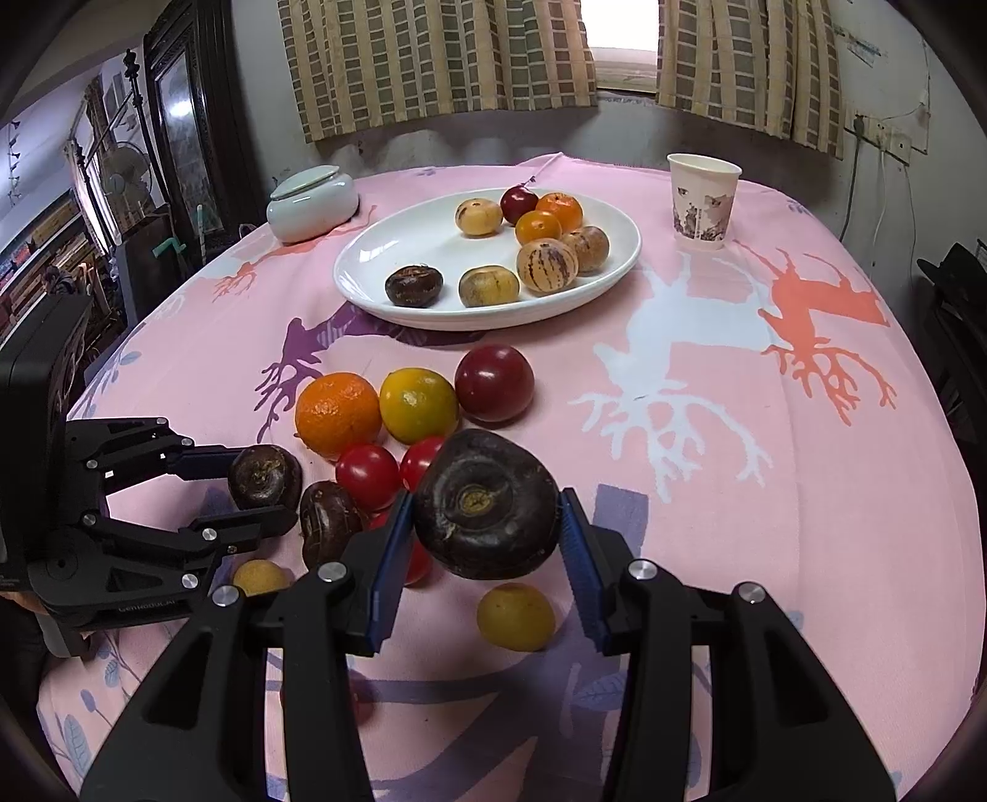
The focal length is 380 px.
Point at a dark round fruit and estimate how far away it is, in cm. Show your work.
Position in the image: (485, 496)
Edges: (426, 472), (552, 550)
Size in the image = sqrt((552 - 426)^2 + (550 - 472)^2) = 148 px
True size: about 4.6 cm
Depth = focal length * true size / size in the image = 380 * 4.6 / 148 = 11.8 cm
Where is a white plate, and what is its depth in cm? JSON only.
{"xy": [419, 235], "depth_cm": 36.0}
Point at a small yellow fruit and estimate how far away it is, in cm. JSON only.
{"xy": [255, 577], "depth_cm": 12.6}
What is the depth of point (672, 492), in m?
0.152
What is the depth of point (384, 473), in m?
0.161
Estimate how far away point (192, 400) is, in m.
0.249
